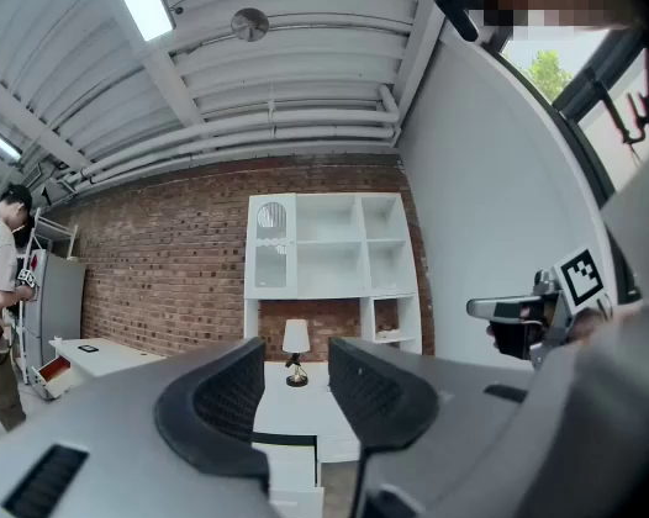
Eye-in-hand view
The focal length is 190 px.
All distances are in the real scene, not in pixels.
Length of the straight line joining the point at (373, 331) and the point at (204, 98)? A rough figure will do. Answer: 7 feet
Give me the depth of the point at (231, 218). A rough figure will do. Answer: 5 feet
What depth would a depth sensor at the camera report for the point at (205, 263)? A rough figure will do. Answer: 4 feet
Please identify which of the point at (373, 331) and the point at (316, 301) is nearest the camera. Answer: the point at (373, 331)
